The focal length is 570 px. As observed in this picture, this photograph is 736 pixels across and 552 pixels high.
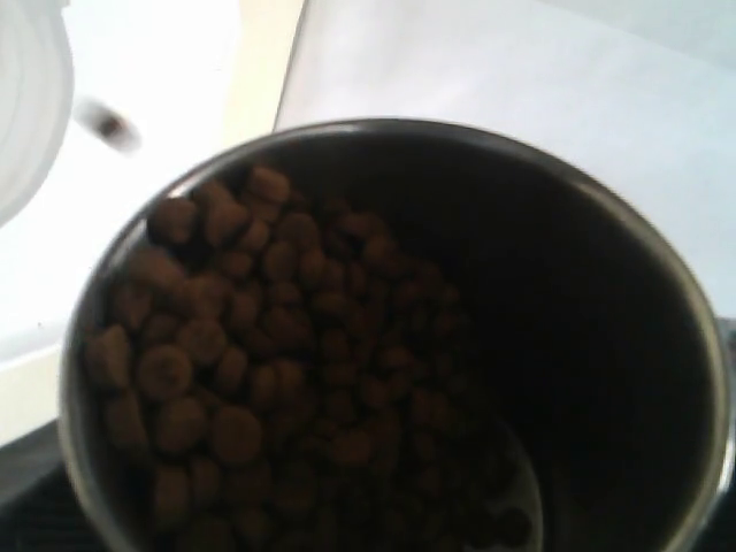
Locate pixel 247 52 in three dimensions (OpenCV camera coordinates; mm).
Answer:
(-112, -188, 534)

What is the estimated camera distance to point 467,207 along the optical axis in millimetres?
111

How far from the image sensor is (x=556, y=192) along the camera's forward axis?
0.098m

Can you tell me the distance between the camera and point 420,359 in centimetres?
10.8

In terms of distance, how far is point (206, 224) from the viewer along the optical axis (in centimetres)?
9.8

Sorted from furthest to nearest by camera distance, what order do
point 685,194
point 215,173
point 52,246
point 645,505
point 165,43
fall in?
point 685,194 > point 165,43 > point 52,246 > point 215,173 > point 645,505

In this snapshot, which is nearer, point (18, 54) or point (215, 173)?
point (215, 173)

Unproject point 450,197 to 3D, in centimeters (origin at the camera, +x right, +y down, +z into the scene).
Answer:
(1.6, -1.1, 11.1)

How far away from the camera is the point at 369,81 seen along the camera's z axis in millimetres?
572

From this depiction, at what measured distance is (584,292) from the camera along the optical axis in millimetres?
102

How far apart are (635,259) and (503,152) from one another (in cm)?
2.8

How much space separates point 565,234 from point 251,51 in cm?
49.6

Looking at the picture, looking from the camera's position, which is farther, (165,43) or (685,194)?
(685,194)

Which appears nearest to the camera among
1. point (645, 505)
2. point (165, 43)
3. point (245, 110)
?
point (645, 505)

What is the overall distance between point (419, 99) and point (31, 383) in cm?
40.6

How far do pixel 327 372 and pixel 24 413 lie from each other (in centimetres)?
38.5

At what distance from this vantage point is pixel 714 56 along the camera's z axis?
1.563 ft

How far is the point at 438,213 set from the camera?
115 millimetres

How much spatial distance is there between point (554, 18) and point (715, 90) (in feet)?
0.485

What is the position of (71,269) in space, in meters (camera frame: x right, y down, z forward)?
(-0.205, 0.012, 0.397)

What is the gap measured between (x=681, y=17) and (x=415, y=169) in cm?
48.6

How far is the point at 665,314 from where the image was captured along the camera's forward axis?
8.7 centimetres
